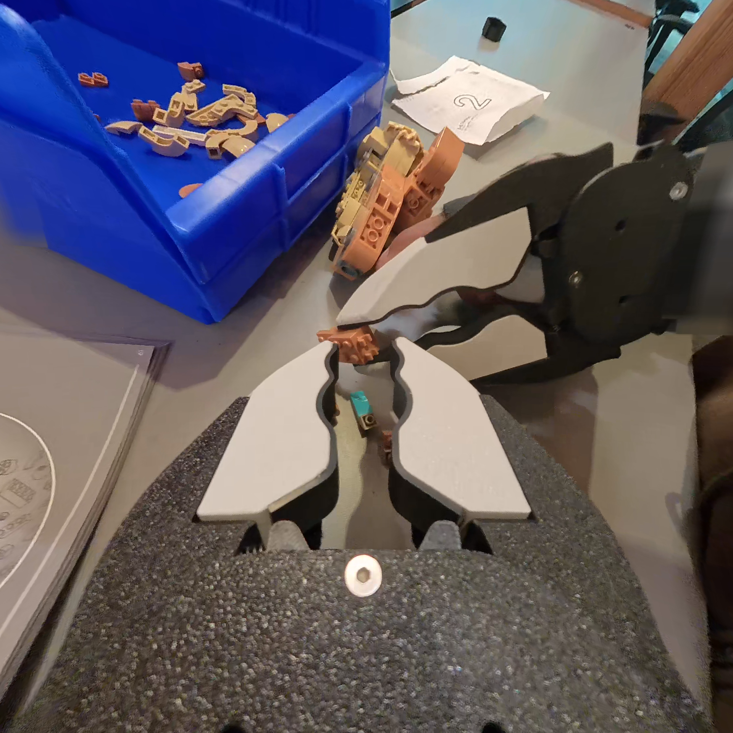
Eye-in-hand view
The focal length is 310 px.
Q1. Tell me how far it is between the booklet at pixel [59, 436] and the blue bin at pixel [277, 186].
A1. 153 millimetres.

Q2. Need the closer of the blue bin at pixel [277, 186] and pixel [23, 44] to the camera.
A2. Pixel [23, 44].

Q3. How far does the booklet at pixel [59, 436] lie from the point of view of this shot?
A3. 140 millimetres.

Q4. I want to know how far the small brown studded brick at pixel [353, 345] is from the camera.
A4. 147 millimetres.

Q5. Find which of pixel [521, 195] and pixel [674, 382] lies farther from the camera.
A5. Pixel [674, 382].

Q6. camera distance: pixel [536, 698] less than pixel [711, 349]?
A6. Yes.

Q7. the depth at pixel [193, 9]?
A7. 221 millimetres.

Q8. Please report the distance between the lens and pixel [693, 362].
A8. 237 millimetres.

